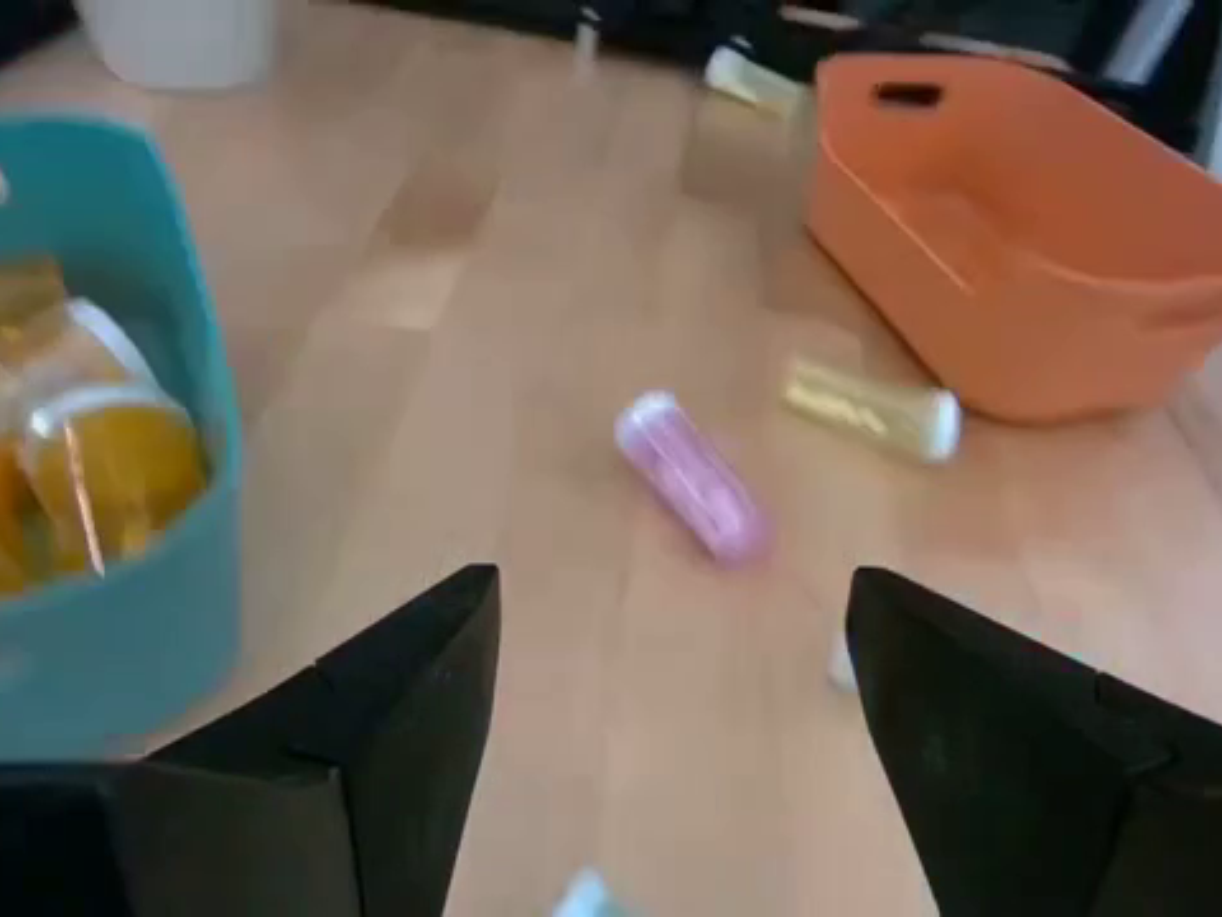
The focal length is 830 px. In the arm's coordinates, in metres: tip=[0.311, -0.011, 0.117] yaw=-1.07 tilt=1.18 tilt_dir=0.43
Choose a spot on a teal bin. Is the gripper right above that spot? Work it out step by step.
Teal bin: at (47, 676)
Spot straight below the gripper: below the picture
Error right in the picture ~ -0.116 m
Error up in the picture ~ 0.029 m
Picture right, in the arm's axes = (cos(yaw), sin(yaw)) = (cos(-1.07), sin(-1.07)) = (0.480, -0.877)
Picture up, in the arm's axes = (-sin(yaw), cos(yaw)) = (0.877, 0.480)
Move = error right * picture right + error up * picture up = -0.116 * (0.480, -0.877) + 0.029 * (0.877, 0.480) = (-0.030, 0.116) m
New position = tip + move = (0.311, -0.011) + (-0.030, 0.116) = (0.281, 0.105) m
Length of the move = sqrt((-0.030)**2 + 0.116**2) = 0.120 m
Lined up (within 0.02 m)? 0.120 >= 0.02, so no
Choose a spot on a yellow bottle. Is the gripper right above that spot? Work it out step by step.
Yellow bottle: at (110, 457)
Spot straight below the gripper: below the picture
Error right in the picture ~ -0.138 m
Error up in the picture ~ 0.106 m
Picture right, in the arm's axes = (cos(yaw), sin(yaw)) = (cos(-1.07), sin(-1.07)) = (0.480, -0.877)
Picture up, in the arm's axes = (-sin(yaw), cos(yaw)) = (0.877, 0.480)
Move = error right * picture right + error up * picture up = -0.138 * (0.480, -0.877) + 0.106 * (0.877, 0.480) = (0.027, 0.172) m
New position = tip + move = (0.311, -0.011) + (0.027, 0.172) = (0.338, 0.161) m
Length of the move = sqrt(0.027**2 + 0.172**2) = 0.174 m
Lined up (within 0.02 m)? 0.174 >= 0.02, so no
